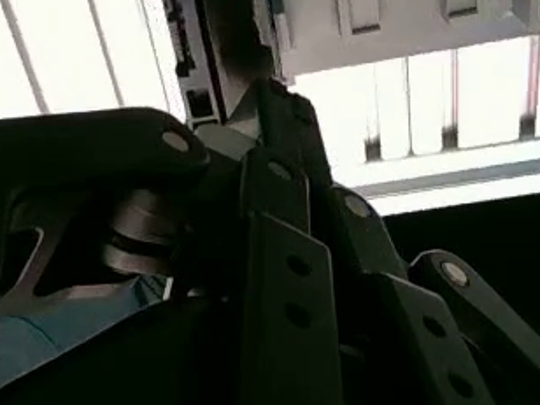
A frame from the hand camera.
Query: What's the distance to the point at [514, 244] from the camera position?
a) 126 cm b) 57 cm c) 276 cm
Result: a
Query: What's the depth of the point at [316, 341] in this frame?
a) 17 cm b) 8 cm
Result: b
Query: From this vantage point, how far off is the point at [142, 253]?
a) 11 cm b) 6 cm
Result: a
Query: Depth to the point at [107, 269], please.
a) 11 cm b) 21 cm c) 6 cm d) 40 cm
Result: a
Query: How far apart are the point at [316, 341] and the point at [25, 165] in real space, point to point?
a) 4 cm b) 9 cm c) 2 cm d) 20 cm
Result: a
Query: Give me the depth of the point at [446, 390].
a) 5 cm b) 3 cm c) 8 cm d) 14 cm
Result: c
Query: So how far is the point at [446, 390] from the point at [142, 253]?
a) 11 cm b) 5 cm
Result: b
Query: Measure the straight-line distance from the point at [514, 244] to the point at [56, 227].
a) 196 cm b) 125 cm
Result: b
